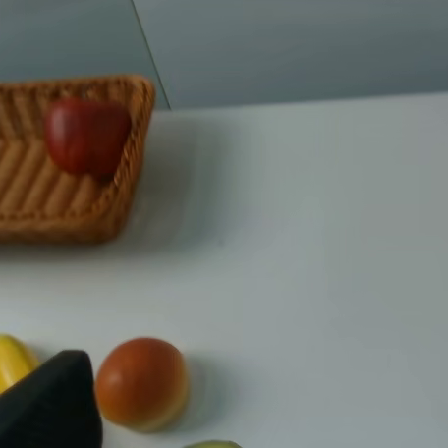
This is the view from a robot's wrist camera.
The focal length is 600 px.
The rectangular brown woven wicker basket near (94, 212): still ahead of the fingertips after they advance 10 inches in the direction they face? Answer yes or no.
yes
Where's the rectangular brown woven wicker basket relative to the claw, left or right? Use a full sentence.
With the gripper as reference, the rectangular brown woven wicker basket sits to the left.
